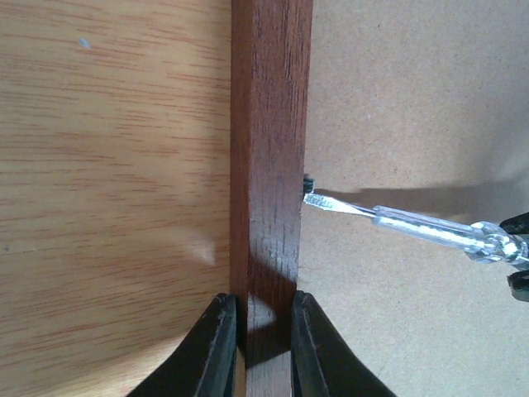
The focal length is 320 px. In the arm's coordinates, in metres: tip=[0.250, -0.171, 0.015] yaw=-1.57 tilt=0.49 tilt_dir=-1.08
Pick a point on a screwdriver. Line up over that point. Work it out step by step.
Screwdriver: pixel (485, 243)
Spot straight below the gripper: (264, 310)
Error right in the picture ≈ 0.067 m
Error up in the picture ≈ 0.018 m
Picture right, in the arm's axes = (cos(yaw), sin(yaw)) = (cos(-1.57), sin(-1.57)) = (0.001, -1.000)
Picture up, in the arm's axes = (-sin(yaw), cos(yaw)) = (1.000, 0.001)
Move = error right × picture right + error up × picture up = 0.067 × (0.001, -1.000) + 0.018 × (1.000, 0.001) = (0.018, -0.067) m
New position = tip + move = (0.250, -0.171) + (0.018, -0.067) = (0.268, -0.238) m
Distance to move = √(0.018² + (-0.067)²) = 0.069 m
Lined up to begin with (within 0.02 m)? 0.069 ≥ 0.02, so no
